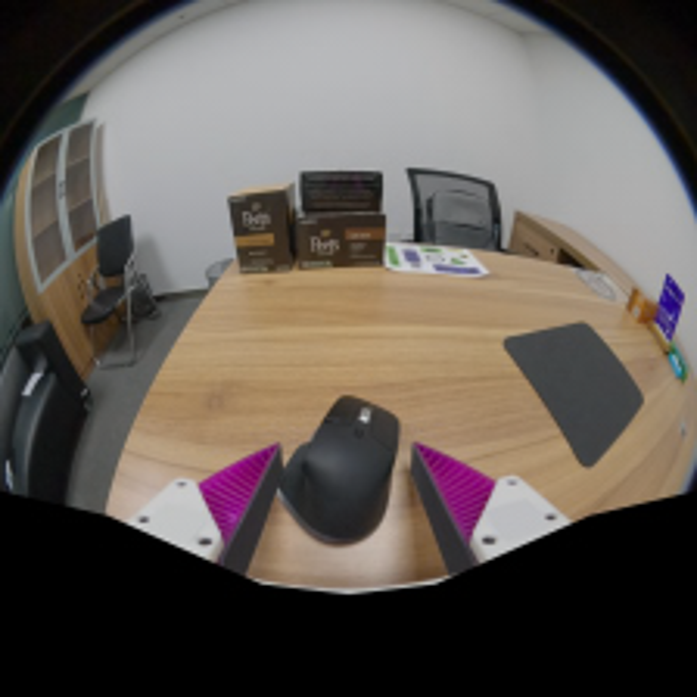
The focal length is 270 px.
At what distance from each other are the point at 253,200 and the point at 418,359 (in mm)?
335

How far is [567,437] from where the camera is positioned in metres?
0.199

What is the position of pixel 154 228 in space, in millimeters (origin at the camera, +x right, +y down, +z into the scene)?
(-1408, -857, 1434)

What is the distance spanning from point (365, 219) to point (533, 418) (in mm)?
369

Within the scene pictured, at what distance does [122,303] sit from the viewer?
1.499 metres

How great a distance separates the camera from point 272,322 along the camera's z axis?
34.3 centimetres

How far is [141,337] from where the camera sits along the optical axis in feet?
4.845

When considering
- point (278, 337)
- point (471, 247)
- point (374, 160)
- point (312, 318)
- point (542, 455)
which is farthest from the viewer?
point (374, 160)

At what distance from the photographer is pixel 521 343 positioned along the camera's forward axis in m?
0.309

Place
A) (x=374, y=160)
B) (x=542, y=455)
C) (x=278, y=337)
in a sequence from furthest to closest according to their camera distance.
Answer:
(x=374, y=160)
(x=278, y=337)
(x=542, y=455)

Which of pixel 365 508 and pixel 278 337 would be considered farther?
pixel 278 337

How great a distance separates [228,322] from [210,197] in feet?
5.095

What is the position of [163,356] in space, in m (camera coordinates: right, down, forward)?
(-1.103, 0.053, 1.344)

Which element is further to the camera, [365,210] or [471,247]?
[471,247]

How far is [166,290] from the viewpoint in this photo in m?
1.760

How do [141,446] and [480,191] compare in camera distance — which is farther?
[480,191]

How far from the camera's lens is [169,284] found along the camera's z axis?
1.732m

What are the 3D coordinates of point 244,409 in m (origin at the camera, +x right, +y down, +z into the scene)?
(-0.099, 0.059, 0.241)

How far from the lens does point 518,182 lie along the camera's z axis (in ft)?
4.166

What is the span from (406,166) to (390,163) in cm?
9.3

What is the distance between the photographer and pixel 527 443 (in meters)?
0.205

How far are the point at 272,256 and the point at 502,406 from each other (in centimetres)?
40.2

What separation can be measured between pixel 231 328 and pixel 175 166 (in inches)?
68.32
